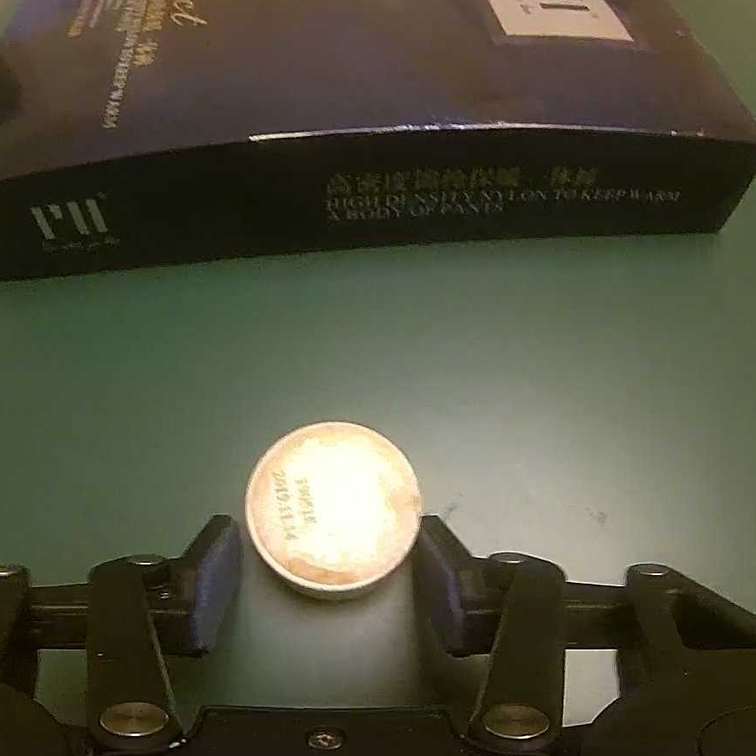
Query: Placing ten identical items end to end, which would make the shorter row: ten of the flat dark blue box seen at (352, 105) or the small round white tin seen at (332, 507)?
Result: The small round white tin.
Query: Holding which one near the lens would let the robot see less of the scene, the flat dark blue box seen at (352, 105) or the small round white tin seen at (332, 507)?
Result: The flat dark blue box.
